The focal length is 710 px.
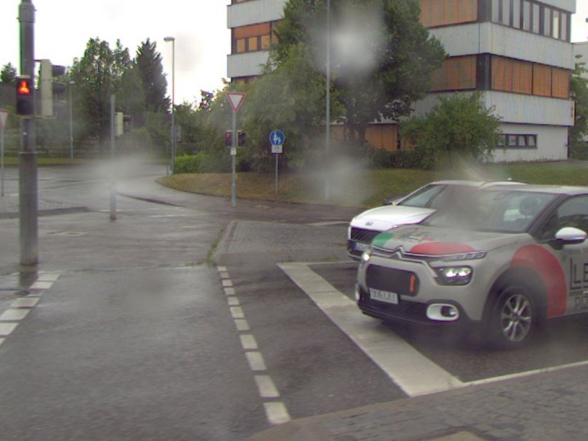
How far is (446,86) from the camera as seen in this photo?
35.8 metres

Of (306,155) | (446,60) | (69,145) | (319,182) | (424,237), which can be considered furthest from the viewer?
(69,145)

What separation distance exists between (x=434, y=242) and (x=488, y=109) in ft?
81.4

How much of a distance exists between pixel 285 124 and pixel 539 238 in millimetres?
21923

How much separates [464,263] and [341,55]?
24296 mm

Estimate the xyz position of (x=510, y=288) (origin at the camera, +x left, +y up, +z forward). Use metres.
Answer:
(-1.96, -0.58, 6.59)

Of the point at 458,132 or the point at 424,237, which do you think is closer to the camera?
the point at 424,237

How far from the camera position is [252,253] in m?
12.4

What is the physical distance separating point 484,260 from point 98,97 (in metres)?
75.6

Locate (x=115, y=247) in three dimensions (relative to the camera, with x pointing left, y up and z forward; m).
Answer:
(3.15, -0.45, 12.40)

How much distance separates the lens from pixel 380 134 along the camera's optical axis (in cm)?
3898

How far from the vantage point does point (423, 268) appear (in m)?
6.51

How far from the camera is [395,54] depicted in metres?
30.2

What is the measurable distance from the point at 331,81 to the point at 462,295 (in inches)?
988

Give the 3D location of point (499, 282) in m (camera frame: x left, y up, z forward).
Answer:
(-1.86, -0.53, 6.57)

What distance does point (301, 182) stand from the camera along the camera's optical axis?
28218mm

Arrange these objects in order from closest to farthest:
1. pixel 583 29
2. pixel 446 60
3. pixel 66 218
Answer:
pixel 66 218
pixel 446 60
pixel 583 29

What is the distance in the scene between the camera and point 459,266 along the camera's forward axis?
644 cm

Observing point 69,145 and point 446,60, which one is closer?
point 446,60

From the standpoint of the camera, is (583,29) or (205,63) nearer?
(205,63)

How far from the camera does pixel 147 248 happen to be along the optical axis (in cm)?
1246

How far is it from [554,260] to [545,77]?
3586 cm

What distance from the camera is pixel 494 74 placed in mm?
35689
